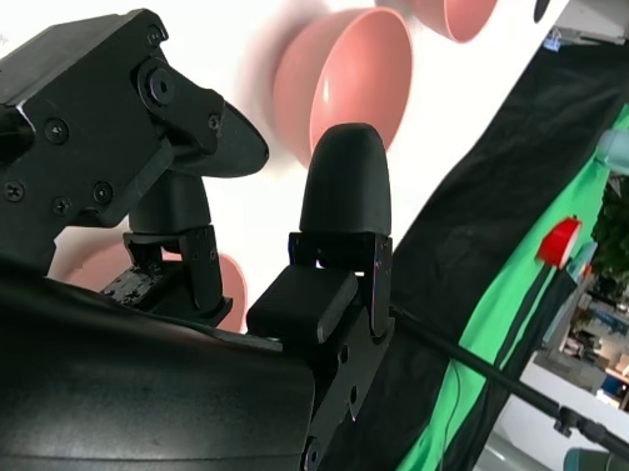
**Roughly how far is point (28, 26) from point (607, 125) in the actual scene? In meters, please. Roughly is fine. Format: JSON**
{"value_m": 1.02}

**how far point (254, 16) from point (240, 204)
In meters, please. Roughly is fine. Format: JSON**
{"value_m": 0.12}

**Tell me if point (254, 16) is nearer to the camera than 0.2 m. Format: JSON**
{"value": false}

